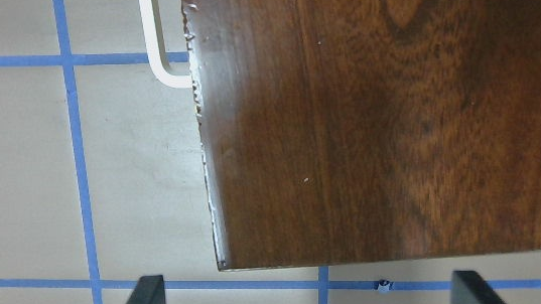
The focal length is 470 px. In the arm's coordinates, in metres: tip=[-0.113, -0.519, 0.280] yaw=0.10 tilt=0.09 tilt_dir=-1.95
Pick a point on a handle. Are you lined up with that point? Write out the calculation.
Handle: pixel (155, 53)
Spot straight below the gripper: (300, 200)
Offset right in the picture: about -0.085 m
Offset up in the picture: about 0.071 m
Picture right, in the arm's axes = (cos(yaw), sin(yaw)) = (cos(0.10), sin(0.10)) = (0.995, 0.100)
Picture up, in the arm's axes = (-sin(yaw), cos(yaw)) = (-0.100, 0.995)
Move = offset right * picture right + offset up * picture up = -0.085 * (0.995, 0.100) + 0.071 * (-0.100, 0.995) = (-0.092, 0.062) m
New position = tip + move = (-0.113, -0.519) + (-0.092, 0.062) = (-0.205, -0.457) m
Distance to move = sqrt((-0.092)^2 + 0.062^2) = 0.111 m
Lined up (within 0.02 m)? 0.111 >= 0.02, so no
